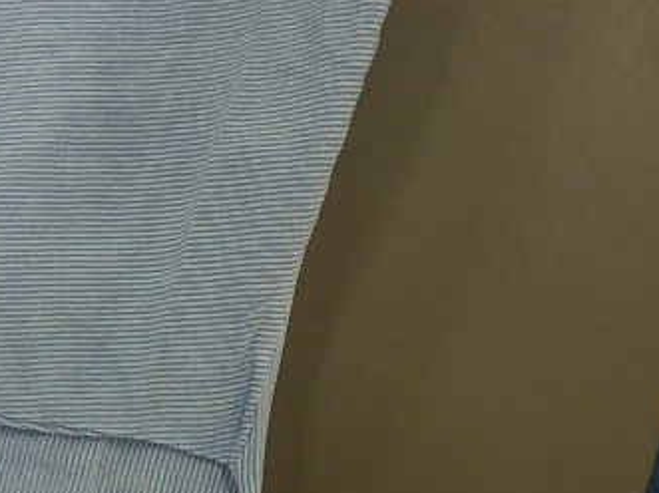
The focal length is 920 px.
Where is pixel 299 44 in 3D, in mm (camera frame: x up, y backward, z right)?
(85, -396, -13)

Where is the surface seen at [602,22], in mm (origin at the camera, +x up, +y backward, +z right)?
(96, -408, 117)

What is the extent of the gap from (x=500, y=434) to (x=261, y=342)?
10.6 centimetres

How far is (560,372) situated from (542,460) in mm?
37

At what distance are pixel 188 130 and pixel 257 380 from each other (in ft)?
0.374

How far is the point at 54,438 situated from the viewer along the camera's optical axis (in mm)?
377

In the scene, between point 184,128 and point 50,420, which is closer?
point 50,420

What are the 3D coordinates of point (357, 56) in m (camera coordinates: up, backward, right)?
(0.078, -0.386, 0.011)

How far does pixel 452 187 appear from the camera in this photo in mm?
398

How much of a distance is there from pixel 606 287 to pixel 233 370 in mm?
159

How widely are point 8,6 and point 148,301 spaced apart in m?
0.148

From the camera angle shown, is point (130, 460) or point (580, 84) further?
point (580, 84)

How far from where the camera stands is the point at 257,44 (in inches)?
15.81

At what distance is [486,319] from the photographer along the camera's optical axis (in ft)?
1.275

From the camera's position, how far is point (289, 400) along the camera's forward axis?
385 mm

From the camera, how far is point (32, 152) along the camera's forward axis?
40.0cm

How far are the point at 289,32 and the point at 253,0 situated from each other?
0.94 inches

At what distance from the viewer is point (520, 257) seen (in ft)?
1.288

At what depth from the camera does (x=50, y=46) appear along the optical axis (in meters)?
0.409

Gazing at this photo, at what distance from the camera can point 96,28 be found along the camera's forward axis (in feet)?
1.344
